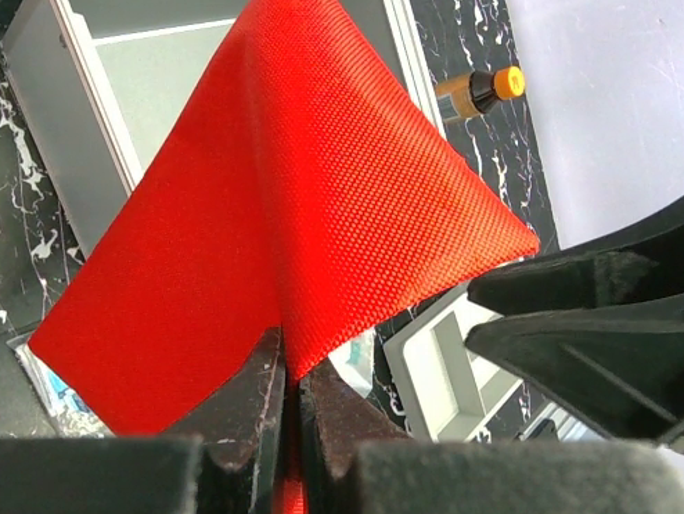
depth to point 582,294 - 25.4 centimeters
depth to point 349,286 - 12.1 centimeters
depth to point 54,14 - 24.7 centimeters
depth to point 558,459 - 3.4 centimeters
